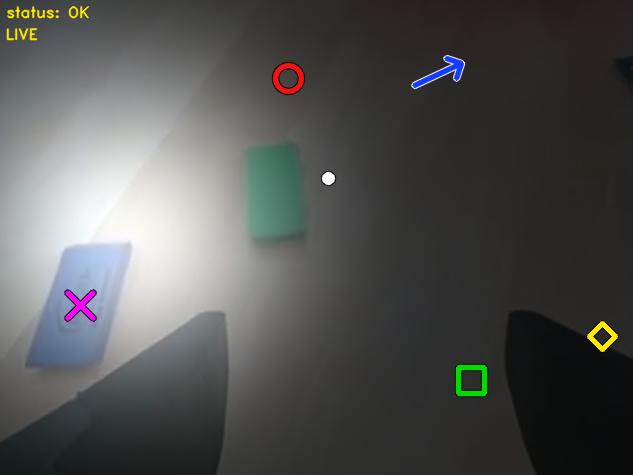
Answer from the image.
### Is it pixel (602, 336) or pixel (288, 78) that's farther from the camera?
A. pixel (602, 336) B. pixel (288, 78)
B. pixel (288, 78)

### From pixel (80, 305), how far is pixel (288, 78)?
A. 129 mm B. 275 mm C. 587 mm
A. 129 mm

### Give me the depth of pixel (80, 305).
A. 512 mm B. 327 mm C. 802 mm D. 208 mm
D. 208 mm

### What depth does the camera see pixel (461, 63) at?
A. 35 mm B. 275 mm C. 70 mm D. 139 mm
B. 275 mm

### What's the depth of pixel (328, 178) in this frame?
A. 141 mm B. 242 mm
B. 242 mm

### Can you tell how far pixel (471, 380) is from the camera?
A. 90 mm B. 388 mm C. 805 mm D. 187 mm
D. 187 mm

